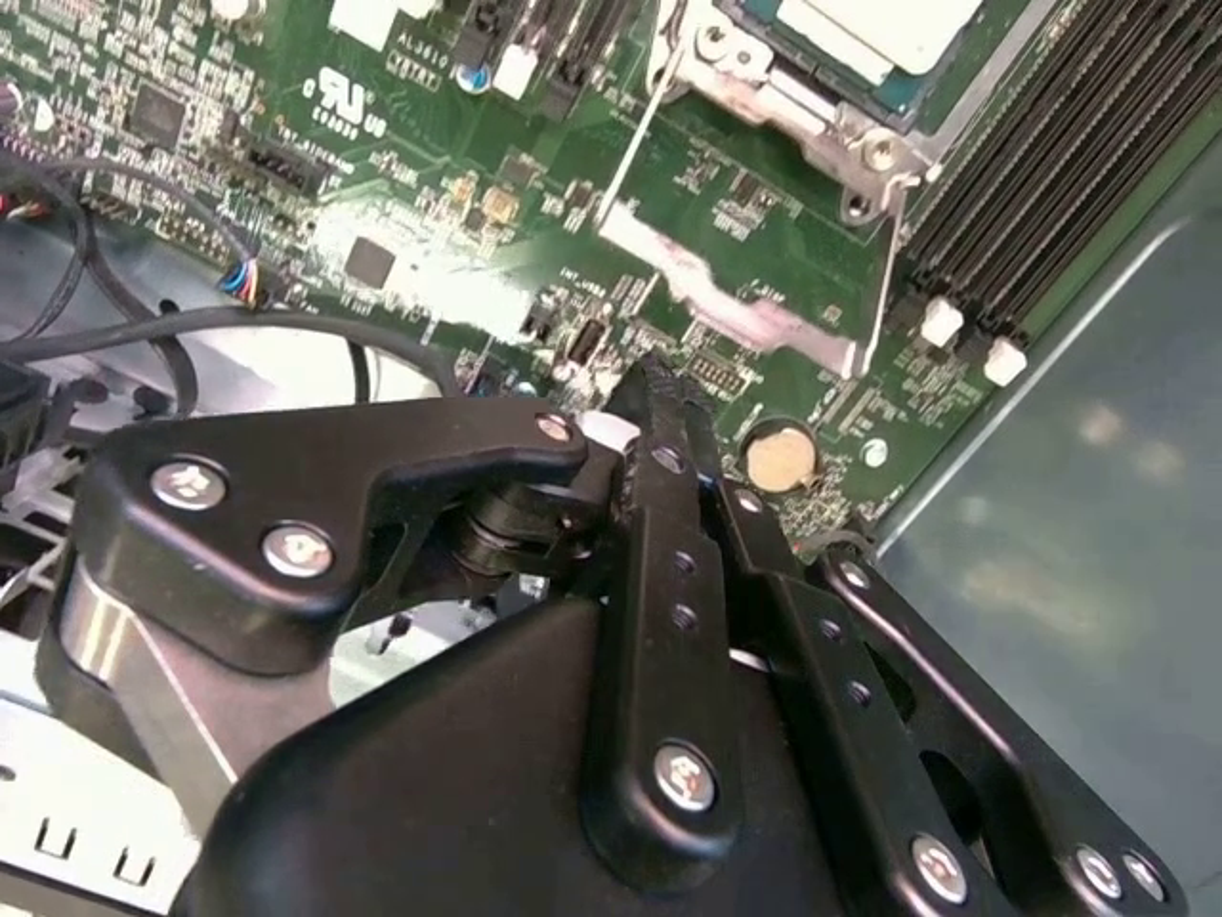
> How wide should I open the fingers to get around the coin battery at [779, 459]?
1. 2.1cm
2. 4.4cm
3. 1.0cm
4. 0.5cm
1
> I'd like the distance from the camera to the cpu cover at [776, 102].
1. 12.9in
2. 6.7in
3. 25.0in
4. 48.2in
2
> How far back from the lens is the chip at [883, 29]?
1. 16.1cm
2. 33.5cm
1
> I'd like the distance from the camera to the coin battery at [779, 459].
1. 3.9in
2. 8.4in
2
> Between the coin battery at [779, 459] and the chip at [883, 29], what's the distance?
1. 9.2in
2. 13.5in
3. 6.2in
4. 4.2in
4
